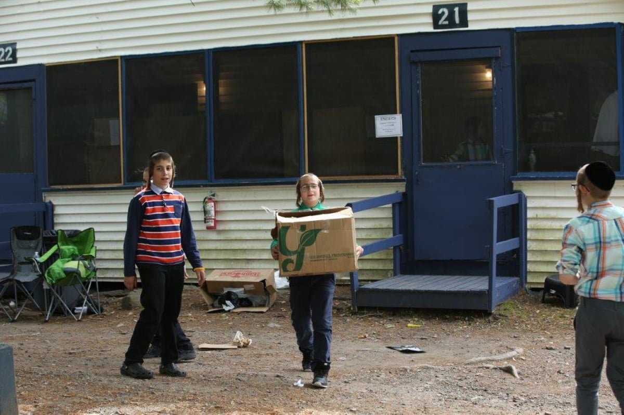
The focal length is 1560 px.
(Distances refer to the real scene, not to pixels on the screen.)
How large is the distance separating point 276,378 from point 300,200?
1.34 m

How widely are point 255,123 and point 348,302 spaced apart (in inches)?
130

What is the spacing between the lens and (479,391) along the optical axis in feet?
35.8

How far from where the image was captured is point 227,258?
20.2m

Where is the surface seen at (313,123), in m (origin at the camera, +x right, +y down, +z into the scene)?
(0.02, -1.03, 19.28)

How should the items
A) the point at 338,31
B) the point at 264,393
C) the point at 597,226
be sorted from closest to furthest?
1. the point at 597,226
2. the point at 264,393
3. the point at 338,31

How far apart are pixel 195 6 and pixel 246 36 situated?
942mm

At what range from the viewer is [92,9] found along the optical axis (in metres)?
21.4

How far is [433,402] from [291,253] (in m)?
1.43

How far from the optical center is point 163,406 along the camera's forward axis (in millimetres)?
10224

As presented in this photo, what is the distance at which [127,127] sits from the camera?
21.1m

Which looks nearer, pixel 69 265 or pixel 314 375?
pixel 314 375

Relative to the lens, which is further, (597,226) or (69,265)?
(69,265)

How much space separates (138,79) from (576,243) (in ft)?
44.0

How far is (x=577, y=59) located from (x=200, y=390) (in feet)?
26.2

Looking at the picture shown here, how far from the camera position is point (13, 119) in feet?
74.4

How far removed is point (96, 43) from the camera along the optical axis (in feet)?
70.2

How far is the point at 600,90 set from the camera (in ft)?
56.9

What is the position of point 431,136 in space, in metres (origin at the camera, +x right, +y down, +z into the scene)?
(1.40, -0.83, 18.30)

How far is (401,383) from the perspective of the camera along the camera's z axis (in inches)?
450

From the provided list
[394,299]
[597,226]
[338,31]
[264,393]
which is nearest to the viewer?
[597,226]

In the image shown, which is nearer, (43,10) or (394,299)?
(394,299)

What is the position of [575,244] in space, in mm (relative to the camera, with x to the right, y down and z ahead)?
(1383, 196, 8190)
